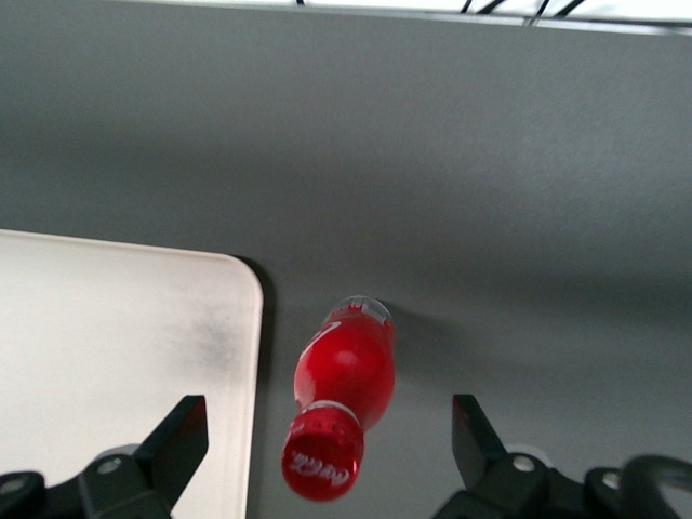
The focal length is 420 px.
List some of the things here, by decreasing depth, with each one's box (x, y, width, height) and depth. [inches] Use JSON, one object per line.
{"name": "white tray", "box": [0, 230, 262, 289], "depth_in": 13.2}
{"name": "red plastic bottle", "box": [281, 296, 114, 205], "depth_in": 7.1}

